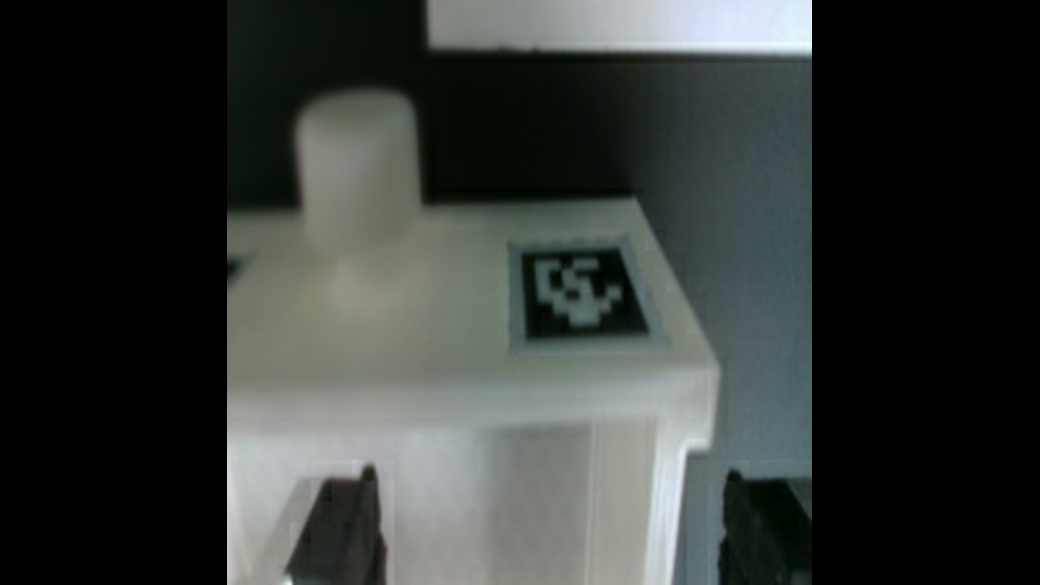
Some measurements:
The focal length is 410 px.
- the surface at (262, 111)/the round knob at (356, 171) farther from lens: The surface at (262, 111)
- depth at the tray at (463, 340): 57 millimeters
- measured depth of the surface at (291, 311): 63 millimeters
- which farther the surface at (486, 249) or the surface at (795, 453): The surface at (795, 453)
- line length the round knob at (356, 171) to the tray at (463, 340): 20 millimeters
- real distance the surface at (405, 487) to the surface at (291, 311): 55 millimeters
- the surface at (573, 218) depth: 82 millimeters
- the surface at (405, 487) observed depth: 110 millimeters
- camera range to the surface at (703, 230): 95 millimeters
